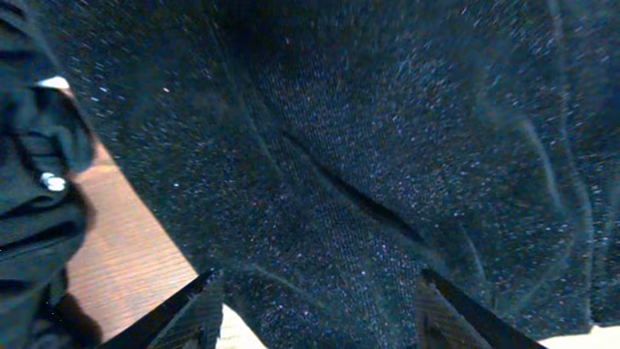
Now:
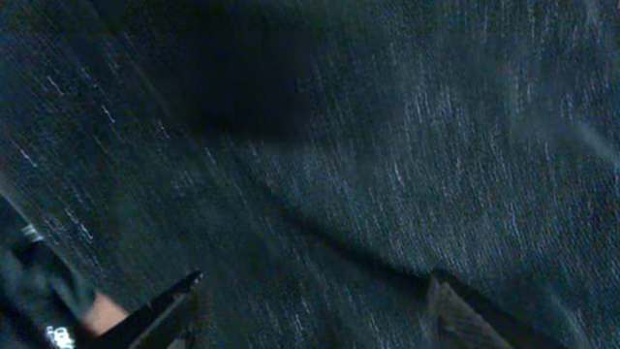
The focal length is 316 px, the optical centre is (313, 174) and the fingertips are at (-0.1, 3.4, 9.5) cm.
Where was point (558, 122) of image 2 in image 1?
[510, 107]
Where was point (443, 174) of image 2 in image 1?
[414, 123]
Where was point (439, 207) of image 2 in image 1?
[403, 148]
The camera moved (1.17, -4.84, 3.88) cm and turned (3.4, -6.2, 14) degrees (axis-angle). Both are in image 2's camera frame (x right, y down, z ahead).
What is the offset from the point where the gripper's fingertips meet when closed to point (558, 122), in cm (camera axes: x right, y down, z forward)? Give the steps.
Match in image 1: (510, 107)
Lens distortion: small
Corrected for the turn = (510, 107) rotated by (-3.4, 6.2, -14) degrees = (535, 70)
Parallax in y = 70 - 122 = -52 px
Pixels from centre = 70 - 174 = -104 px
Depth = (focal length · move down - pixels from centre · move ahead) / parallax = (316 · (-4.84) - (-104) · 3.88) / (-52) = (-1529.44 - (-403.52)) / (-52) = -1125.92 / (-52) = 21.7 cm
Right of the camera ≈ 17.1 cm
Down from the camera ≈ -3.6 cm
Offset = (right, down, depth) - fingertips = (17.1, -3.6, 21.7) - (-0.1, 3.4, 9.5) = (17.2, -7.0, 12.2) cm
Would the fingertips close on that exact spot? no
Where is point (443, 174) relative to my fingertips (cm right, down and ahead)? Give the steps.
Match in image 1: (414, 123)
Lens distortion: small
Corrected for the turn = (414, 123) rotated by (-3.4, 6.2, -14) degrees = (438, 113)
Parallax in y = 113 - 174 = -61 px
Pixels from centre = 113 - 174 = -61 px
Depth = (focal length · move down - pixels from centre · move ahead) / parallax = (316 · (-4.84) - (-61) · 3.88) / (-61) = (-1529.44 - (-236.68)) / (-61) = -1292.76 / (-61) = 21.2 cm
Right of the camera = (x - centre x) · depth / focal length = (443 - 313) · 21.2 / 316 = 8.7 cm
Down from the camera = (y - centre y) · depth / focal length = (174 - 174) · 21.2 / 316 = 0.0 cm
Offset = (right, down, depth) - fingertips = (8.7, 0.0, 21.2) - (-0.1, 3.4, 9.5) = (8.8, -3.4, 11.7) cm
Would the fingertips close on that exact spot? no
